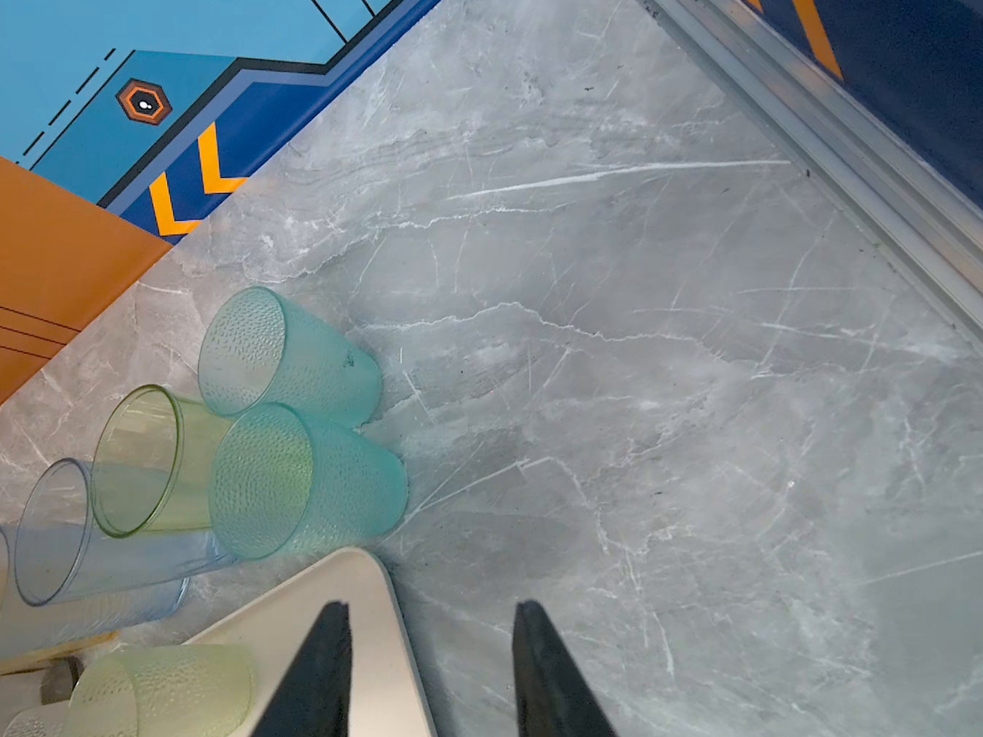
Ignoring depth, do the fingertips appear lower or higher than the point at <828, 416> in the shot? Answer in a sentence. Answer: In the shot, the fingertips appear lower than the point at <828, 416>.
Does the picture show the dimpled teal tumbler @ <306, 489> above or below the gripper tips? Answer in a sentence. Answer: In the picture, the dimpled teal tumbler @ <306, 489> is above the gripper tips.
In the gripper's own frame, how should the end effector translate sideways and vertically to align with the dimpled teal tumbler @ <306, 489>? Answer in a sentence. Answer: The alignment correction needed for the dimpled teal tumbler @ <306, 489> in the tool frame is 6.5 centimeters to the left and 8.8 centimeters down.
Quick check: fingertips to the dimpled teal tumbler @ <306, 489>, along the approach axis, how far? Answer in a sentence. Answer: Only counting the approach direction, the dimpled teal tumbler @ <306, 489> is forward of the fingertip plane by 13.4 centimeters.
